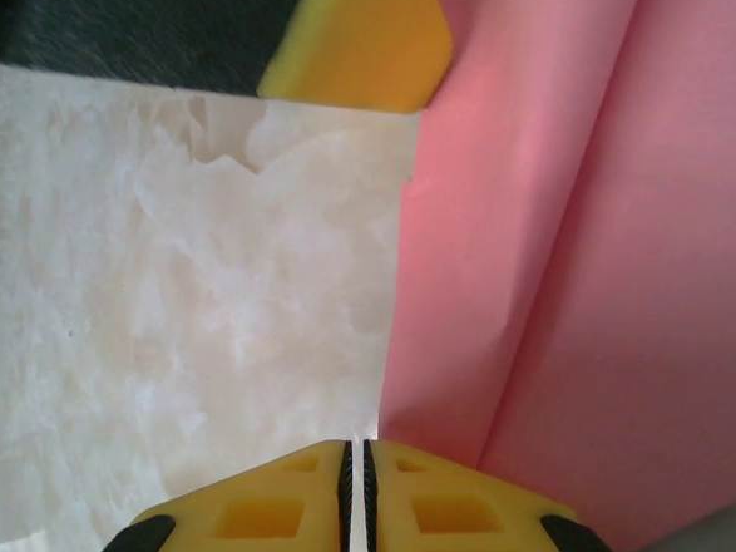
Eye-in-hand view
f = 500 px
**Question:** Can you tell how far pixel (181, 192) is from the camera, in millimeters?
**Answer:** 160 mm.

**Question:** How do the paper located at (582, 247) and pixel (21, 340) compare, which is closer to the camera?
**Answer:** The paper located at (582, 247).

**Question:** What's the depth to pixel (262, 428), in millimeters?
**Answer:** 129 mm.

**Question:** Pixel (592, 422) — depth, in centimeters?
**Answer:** 8.0 cm.

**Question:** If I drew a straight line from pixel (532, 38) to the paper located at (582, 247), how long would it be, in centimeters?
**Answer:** 3.7 cm.

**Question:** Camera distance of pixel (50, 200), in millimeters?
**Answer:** 235 mm.

